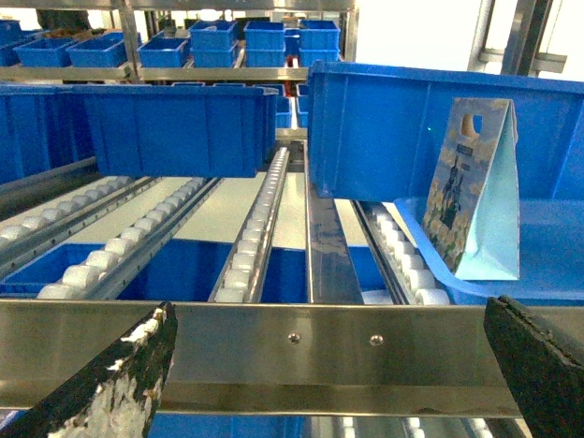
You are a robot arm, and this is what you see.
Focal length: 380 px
Q1. Depth of pixel 315,242 from the viewer?
1: 37.1 centimeters
2: 18.5 centimeters
3: 26.2 centimeters
A1. 1

Q2. Depth of pixel 230,169 from the viewer?
1: 119.7 centimeters
2: 192.9 centimeters
3: 74.3 centimeters
4: 46.2 centimeters
A2. 3

Q3. Depth of pixel 503,178 from the viewer?
1: 29.3 centimeters
2: 49.6 centimeters
A3. 1

Q4. Depth of pixel 224,372 from the viewer?
1: 25.7 centimeters
2: 48.6 centimeters
A4. 1

Q5. Depth of pixel 58,402 from the viewer?
1: 6.6 centimeters
2: 9.9 centimeters
A5. 1

Q6. Depth of pixel 405,113 from the viewer?
1: 87.9 centimeters
2: 24.1 centimeters
3: 46.0 centimeters
A6. 3

